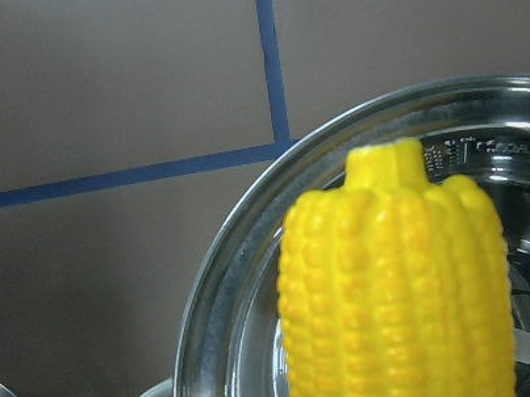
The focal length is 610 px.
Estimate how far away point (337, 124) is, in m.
0.228
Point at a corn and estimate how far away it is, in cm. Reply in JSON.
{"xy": [395, 288], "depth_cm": 13.2}
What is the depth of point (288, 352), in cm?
14.7
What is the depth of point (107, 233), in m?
0.388
